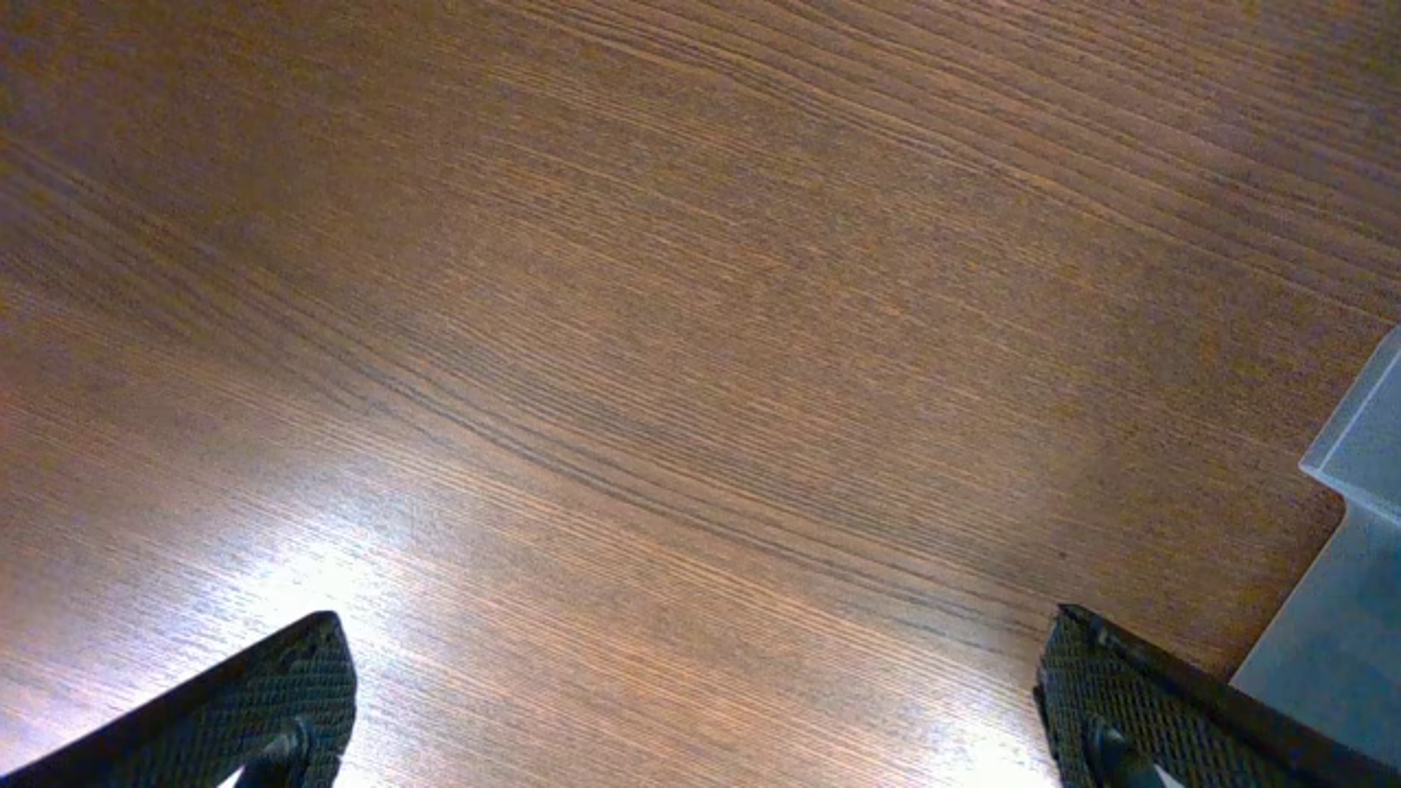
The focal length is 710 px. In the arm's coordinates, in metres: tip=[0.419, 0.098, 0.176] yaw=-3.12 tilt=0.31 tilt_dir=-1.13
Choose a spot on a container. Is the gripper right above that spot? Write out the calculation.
Container: pixel (1356, 572)
Spot straight below the gripper: (764, 403)
Offset right in the picture ≈ 0.220 m
Offset up in the picture ≈ -0.056 m
Picture right, in the arm's axes = (cos(yaw), sin(yaw)) = (cos(-3.12), sin(-3.12)) = (-1.000, -0.022)
Picture up, in the arm's axes = (-sin(yaw), cos(yaw)) = (0.022, -1.000)
Move = offset right × picture right + offset up × picture up = 0.220 × (-1.000, -0.022) + (-0.056) × (0.022, -1.000) = (-0.221, 0.051) m
Goal = tip + move = (0.419, 0.098) + (-0.221, 0.051) = (0.198, 0.149) m
Length of the move = √((-0.221)² + 0.051²) = 0.227 m
Lined up (within 0.02 m)? 0.227 ≥ 0.02, so no
